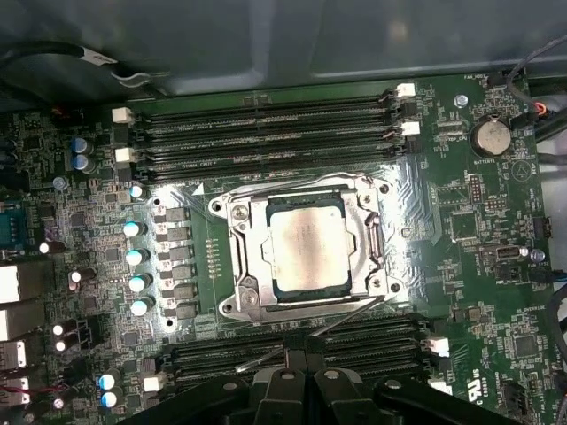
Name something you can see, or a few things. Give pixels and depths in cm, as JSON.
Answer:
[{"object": "metal-framed socket", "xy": [236, 266], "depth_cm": 19.1}, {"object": "cpu", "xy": [308, 246], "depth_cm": 19.0}, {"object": "green motherboard", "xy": [478, 292], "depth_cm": 20.4}]

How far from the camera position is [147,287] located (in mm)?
191

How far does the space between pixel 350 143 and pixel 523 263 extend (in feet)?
0.411

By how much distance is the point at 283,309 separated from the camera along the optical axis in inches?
7.67

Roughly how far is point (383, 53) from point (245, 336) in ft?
0.543

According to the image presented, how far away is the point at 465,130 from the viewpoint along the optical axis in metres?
0.206

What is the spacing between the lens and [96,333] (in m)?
0.184

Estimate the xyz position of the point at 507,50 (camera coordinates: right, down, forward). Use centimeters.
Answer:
(12.1, -9.0, 18.6)

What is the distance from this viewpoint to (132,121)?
0.181m

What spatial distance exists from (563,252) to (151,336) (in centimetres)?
25.6

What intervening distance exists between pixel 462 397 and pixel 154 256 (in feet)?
0.635

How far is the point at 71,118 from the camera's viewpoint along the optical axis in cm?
19.2

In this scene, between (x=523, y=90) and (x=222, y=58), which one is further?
(x=523, y=90)

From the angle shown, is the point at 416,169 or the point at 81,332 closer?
the point at 81,332

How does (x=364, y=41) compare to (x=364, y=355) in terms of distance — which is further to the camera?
(x=364, y=355)

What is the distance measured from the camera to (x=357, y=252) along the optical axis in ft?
0.632

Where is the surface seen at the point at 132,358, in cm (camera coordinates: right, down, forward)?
(-8.2, 7.7, 19.0)

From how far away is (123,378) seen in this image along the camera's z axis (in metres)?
0.190
